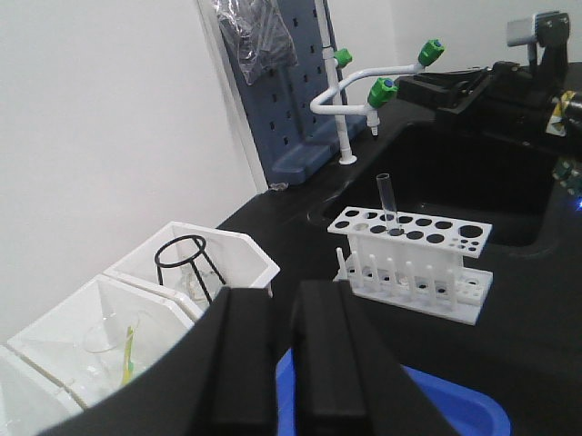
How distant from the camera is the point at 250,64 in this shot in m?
0.901

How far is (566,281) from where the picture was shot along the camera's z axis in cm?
62.8

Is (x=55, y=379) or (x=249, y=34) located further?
(x=249, y=34)

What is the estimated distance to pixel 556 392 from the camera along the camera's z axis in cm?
49.3

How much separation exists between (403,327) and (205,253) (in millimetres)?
321

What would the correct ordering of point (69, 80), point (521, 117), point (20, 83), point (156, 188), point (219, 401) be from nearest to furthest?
point (219, 401) → point (521, 117) → point (20, 83) → point (69, 80) → point (156, 188)

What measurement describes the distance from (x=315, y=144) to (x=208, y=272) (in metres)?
0.490

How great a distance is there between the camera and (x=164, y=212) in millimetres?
898

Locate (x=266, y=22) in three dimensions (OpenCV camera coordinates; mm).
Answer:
(-36, -373, 940)

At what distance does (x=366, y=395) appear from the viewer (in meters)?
0.075

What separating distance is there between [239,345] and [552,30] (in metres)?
0.397

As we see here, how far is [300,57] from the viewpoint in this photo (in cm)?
111.3

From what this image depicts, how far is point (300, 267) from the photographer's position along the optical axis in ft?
2.602

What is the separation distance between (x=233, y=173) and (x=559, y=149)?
73.2 cm

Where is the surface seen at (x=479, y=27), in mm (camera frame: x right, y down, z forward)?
(616, -549, 1435)

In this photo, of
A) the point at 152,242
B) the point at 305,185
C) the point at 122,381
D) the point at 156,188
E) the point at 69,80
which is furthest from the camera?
the point at 305,185

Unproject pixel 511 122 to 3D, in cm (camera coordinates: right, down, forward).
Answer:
(21.0, -7.3, 42.1)

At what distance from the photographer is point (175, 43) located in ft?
2.853

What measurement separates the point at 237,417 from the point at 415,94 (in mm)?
443

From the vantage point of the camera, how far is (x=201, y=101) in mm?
936

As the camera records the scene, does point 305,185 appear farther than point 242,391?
Yes

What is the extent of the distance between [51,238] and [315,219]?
47.9 centimetres

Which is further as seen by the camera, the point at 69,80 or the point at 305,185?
the point at 305,185
